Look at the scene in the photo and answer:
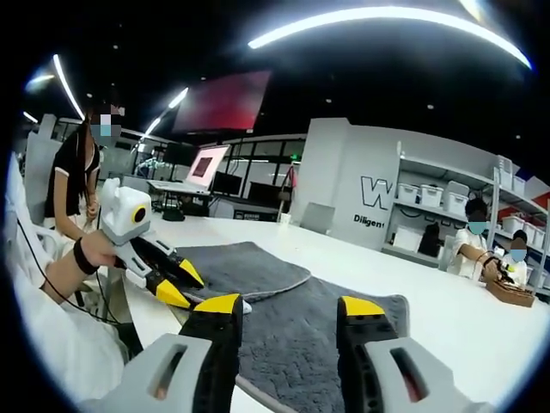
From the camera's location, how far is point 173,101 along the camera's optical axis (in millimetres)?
2758

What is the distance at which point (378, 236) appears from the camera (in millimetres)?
2514

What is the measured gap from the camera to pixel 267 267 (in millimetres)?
415

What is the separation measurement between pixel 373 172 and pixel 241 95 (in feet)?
8.19

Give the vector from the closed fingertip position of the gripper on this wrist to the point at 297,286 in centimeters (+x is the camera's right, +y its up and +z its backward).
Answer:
(1.5, -9.2, -23.0)

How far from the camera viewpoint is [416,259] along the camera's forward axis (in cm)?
202.5

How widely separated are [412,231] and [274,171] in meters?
3.28

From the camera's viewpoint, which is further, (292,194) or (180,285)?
(292,194)

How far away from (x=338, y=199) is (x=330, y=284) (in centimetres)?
266.0

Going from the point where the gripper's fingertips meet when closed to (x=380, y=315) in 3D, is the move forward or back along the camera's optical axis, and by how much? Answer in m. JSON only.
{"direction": "back", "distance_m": 0.054}

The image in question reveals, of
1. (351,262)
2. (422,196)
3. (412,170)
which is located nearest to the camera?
(351,262)

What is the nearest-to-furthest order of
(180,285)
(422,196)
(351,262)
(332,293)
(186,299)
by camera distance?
1. (186,299)
2. (180,285)
3. (332,293)
4. (351,262)
5. (422,196)

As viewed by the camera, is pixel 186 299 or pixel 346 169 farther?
pixel 346 169

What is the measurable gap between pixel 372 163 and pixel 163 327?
306.9cm

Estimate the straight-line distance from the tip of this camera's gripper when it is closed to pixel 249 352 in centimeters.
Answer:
11.1

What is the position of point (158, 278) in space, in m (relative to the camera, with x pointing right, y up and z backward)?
(-0.166, -0.083, -0.186)

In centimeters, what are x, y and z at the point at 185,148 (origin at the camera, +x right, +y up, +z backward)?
(-155.3, 103.8, -238.9)

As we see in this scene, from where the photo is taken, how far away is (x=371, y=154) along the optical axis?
2624 mm

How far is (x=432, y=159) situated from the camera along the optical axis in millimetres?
2036

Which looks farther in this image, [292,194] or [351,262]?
[292,194]

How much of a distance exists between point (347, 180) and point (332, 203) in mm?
477

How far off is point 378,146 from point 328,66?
1509mm

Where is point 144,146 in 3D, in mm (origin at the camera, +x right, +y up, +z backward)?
(-4425, 2161, -4168)

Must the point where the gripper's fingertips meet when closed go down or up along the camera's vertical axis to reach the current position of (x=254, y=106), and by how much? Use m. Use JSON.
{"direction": "up", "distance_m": 0.537}

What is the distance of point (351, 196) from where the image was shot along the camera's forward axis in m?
2.79

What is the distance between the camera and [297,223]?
300.6 centimetres

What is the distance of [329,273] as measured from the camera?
1.599 feet
